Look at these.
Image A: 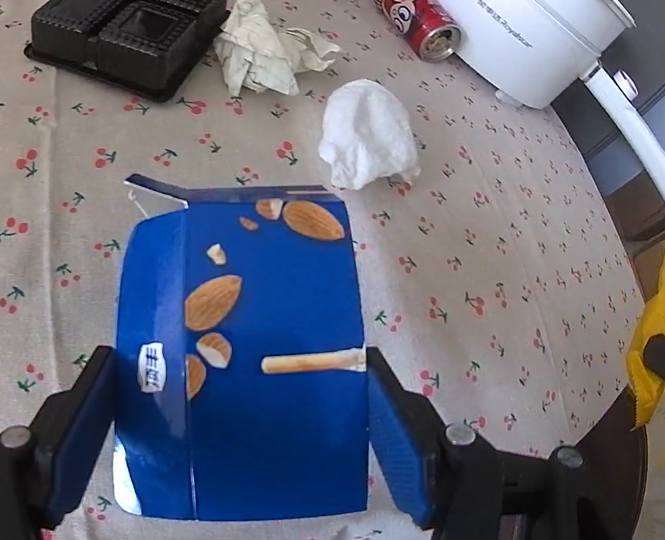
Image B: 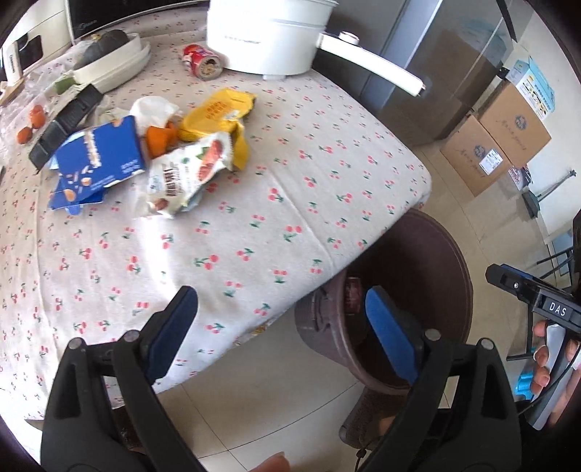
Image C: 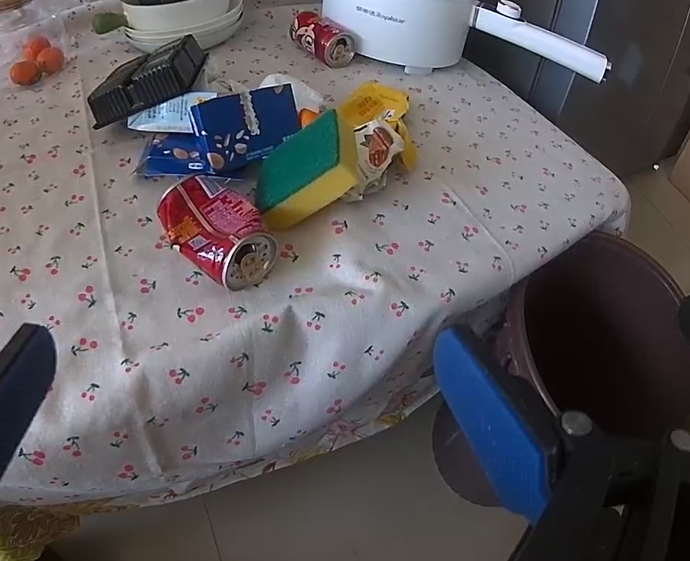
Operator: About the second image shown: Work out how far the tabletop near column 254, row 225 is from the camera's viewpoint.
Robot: The z-distance from the camera to the tabletop near column 254, row 225 is 0.194 metres.
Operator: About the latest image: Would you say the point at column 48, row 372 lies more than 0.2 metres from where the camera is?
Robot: No.
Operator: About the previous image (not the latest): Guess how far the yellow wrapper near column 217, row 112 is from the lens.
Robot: Relative to the camera, the yellow wrapper near column 217, row 112 sits at a depth of 0.243 metres.
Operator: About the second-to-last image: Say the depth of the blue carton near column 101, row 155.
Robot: From the look of it, the blue carton near column 101, row 155 is 0.148 metres from the camera.
